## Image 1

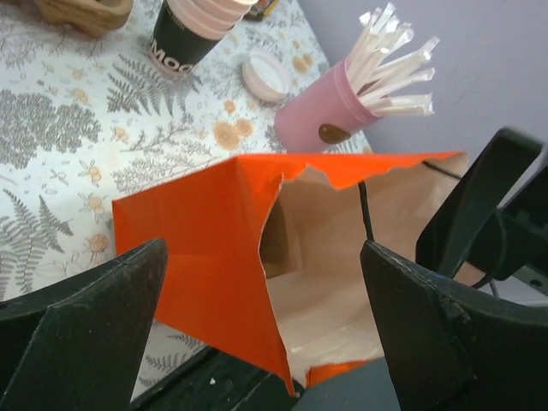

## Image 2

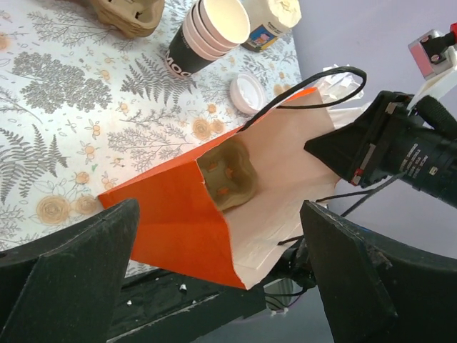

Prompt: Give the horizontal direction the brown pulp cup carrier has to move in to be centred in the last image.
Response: right

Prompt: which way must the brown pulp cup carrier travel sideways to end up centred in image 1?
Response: right

